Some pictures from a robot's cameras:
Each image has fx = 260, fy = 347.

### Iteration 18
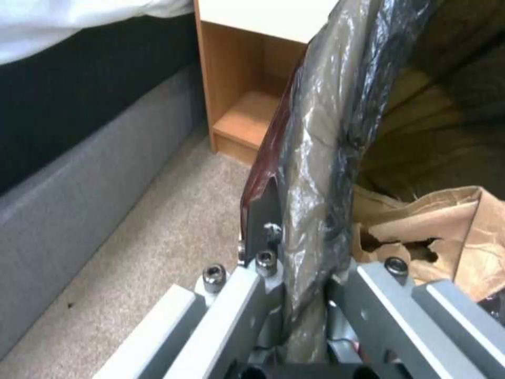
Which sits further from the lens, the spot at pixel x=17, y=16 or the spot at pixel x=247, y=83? spot at pixel x=247, y=83

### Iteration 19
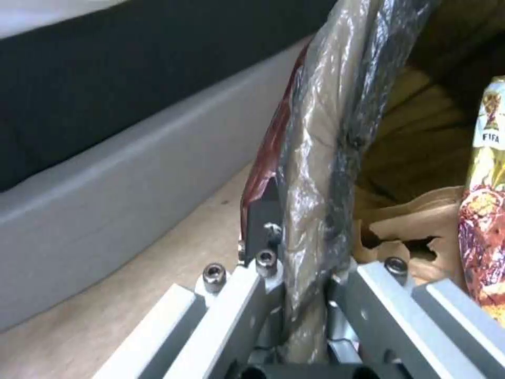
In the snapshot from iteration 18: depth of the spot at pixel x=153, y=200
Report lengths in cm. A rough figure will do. 62
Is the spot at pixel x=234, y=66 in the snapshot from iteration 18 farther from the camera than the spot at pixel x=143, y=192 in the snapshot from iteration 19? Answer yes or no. yes
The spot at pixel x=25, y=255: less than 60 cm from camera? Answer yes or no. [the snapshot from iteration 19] yes
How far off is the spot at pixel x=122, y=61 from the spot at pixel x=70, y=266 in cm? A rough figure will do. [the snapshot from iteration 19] 26
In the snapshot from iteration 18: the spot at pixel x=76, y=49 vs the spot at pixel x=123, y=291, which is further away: spot at pixel x=123, y=291
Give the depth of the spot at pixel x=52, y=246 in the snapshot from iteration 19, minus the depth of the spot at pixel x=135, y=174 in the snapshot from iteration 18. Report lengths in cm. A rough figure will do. -21
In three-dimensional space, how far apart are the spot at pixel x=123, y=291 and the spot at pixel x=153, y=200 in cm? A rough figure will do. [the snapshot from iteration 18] 19
